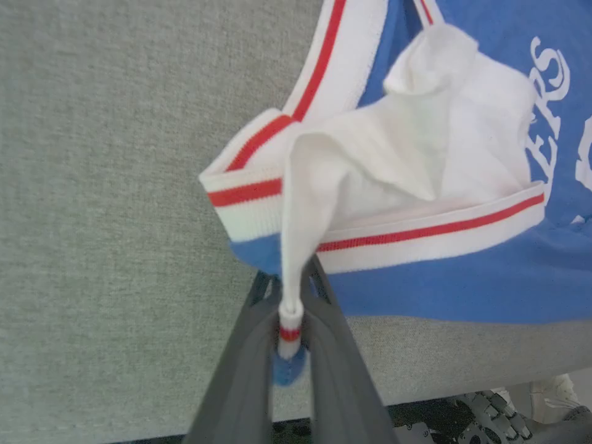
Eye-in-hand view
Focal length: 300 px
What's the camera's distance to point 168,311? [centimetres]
11.3 centimetres
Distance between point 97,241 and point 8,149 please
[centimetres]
3.8 centimetres
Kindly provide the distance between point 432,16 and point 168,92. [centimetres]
11.5 centimetres
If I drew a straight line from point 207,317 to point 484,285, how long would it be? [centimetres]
14.2 centimetres
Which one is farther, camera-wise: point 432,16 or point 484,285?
point 484,285
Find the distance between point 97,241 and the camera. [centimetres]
10.2 centimetres
